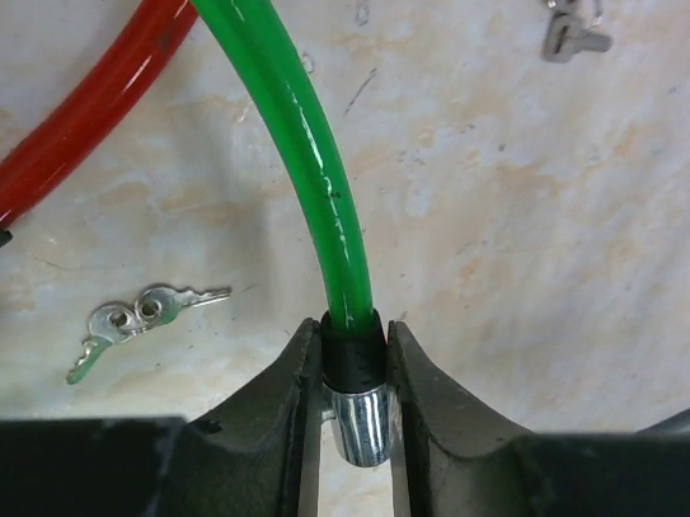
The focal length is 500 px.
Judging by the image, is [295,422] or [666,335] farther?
[666,335]

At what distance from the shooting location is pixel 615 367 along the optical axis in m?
0.383

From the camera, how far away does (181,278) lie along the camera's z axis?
16.9 cm

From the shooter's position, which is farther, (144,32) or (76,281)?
(76,281)

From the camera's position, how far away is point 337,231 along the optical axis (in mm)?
109

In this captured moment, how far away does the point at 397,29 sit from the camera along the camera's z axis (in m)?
0.169

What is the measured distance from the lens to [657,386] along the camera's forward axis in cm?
45.0

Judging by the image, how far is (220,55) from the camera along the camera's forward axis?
14.5 cm

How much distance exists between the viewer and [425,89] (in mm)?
185

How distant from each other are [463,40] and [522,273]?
0.132 meters

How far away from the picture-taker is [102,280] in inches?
6.15

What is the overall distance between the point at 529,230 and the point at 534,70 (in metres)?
0.080

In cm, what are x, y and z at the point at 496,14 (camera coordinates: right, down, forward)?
(5.7, -9.2, 18.6)

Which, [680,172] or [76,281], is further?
[680,172]

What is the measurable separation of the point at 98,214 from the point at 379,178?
9.8 cm

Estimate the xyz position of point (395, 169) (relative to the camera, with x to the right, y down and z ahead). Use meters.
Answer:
(0.020, -0.035, 0.194)

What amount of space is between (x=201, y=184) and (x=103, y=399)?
3.33 inches

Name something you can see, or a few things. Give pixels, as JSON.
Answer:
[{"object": "red cable lock", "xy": [95, 117]}, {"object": "green cable lock", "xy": [305, 130]}]
